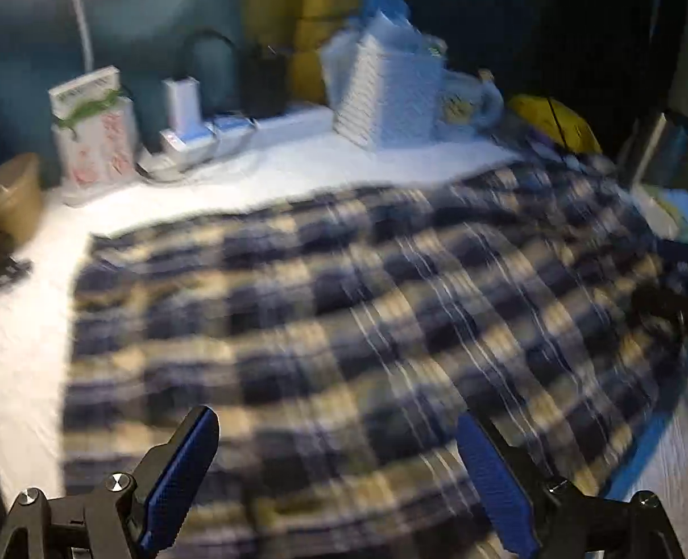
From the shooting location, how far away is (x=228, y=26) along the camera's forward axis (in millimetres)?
271

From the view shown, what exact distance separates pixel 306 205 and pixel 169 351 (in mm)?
138

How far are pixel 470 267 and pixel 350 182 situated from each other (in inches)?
5.71

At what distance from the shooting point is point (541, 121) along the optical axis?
1.435 ft

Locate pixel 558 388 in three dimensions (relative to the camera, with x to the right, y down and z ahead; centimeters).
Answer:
(11.4, 5.4, 15.3)

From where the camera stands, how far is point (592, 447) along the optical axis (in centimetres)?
13.2

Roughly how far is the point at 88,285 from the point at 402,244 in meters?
0.203

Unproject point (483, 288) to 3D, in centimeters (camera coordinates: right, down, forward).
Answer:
(8.3, 0.4, 19.6)

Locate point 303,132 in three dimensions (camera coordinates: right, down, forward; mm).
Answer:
(-45, -166, 369)

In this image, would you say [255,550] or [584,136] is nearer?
[255,550]

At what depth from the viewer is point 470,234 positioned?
229 millimetres

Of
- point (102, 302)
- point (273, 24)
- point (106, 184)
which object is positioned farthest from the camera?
point (273, 24)

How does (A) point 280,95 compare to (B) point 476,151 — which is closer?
(A) point 280,95

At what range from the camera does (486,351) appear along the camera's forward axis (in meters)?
0.168

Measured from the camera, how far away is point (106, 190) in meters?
0.274

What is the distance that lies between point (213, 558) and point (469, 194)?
0.271 meters

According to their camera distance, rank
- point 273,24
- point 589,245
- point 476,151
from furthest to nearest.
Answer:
point 476,151 > point 273,24 > point 589,245

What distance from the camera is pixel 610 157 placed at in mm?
440

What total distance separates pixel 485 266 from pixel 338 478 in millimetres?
152

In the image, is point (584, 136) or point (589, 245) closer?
point (589, 245)

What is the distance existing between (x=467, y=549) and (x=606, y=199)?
30.9cm

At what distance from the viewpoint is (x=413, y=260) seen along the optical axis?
0.211 m

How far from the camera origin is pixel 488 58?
0.465 m
